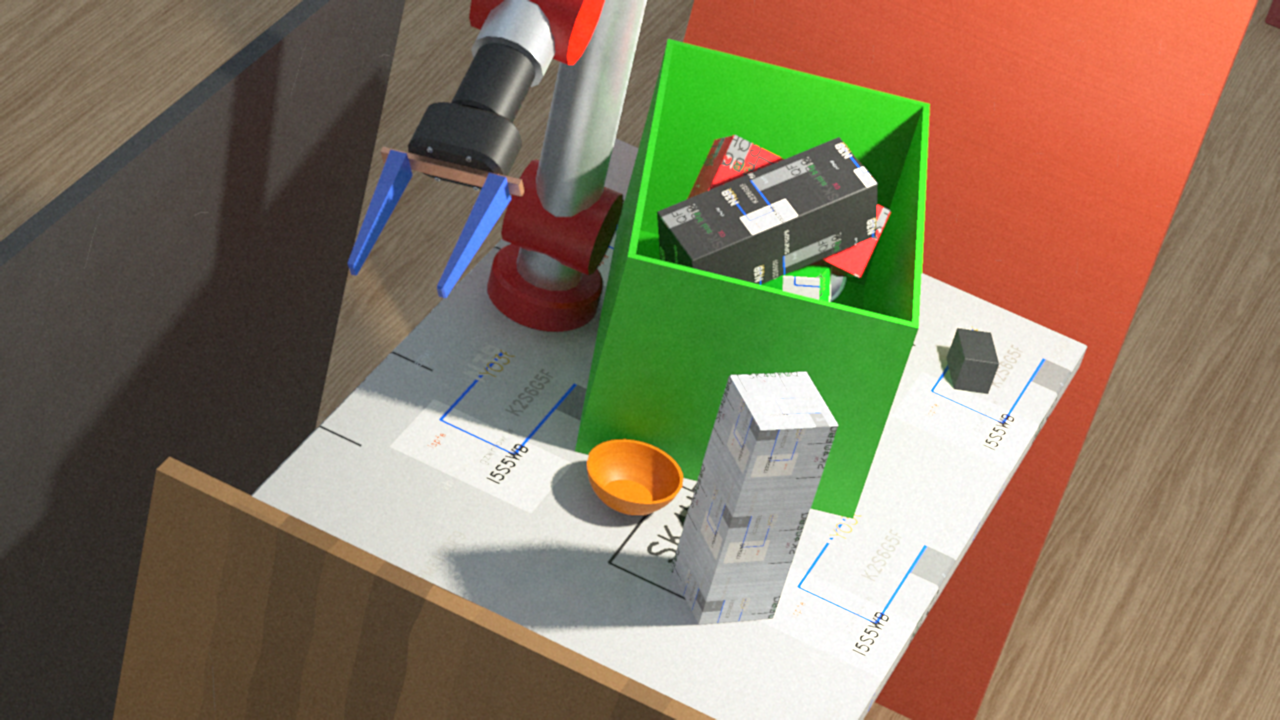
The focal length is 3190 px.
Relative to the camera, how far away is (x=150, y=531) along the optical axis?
2.56 m

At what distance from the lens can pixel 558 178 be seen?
2933mm

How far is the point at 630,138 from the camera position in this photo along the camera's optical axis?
15.512 feet

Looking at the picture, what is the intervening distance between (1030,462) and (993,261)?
0.828 ft

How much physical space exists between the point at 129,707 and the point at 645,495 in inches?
19.60

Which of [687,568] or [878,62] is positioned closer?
[687,568]

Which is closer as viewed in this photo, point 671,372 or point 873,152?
point 671,372

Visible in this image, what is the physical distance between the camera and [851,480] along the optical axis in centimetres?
287.1

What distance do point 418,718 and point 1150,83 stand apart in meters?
1.19

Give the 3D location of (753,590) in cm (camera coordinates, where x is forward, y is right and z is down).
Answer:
(272.7, 9.7, 19.7)

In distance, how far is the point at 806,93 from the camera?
3076 millimetres

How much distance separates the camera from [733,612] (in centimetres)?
273.6

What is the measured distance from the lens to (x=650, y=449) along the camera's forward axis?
2.86 metres

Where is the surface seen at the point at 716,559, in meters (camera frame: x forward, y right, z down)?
(2.692, 0.064, 0.168)

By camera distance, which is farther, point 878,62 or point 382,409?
point 878,62

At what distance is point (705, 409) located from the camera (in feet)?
9.32

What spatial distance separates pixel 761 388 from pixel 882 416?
0.21m
